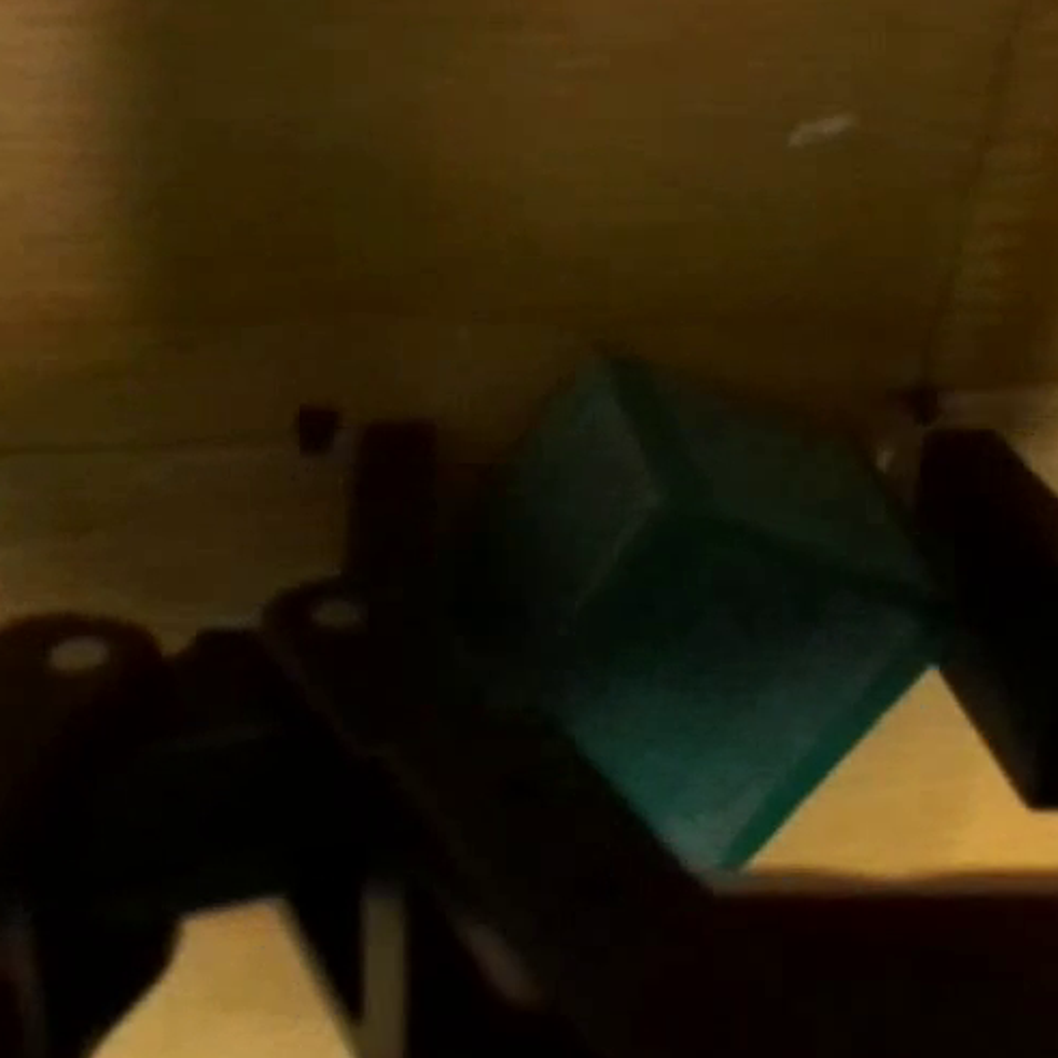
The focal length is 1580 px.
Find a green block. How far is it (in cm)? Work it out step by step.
Location: (727, 664)
Edge pixels: (523, 442), (864, 736)
Size in pixels = √((864 − 523)² + (736 − 442)²) = 450 px
Actual size ≈ 4.3 cm
Depth = focal length × actual size / size in pixels = 1580 × 4.3 / 450 = 15.1 cm
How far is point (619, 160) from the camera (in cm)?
14.5
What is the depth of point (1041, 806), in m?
0.14
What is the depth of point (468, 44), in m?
0.14
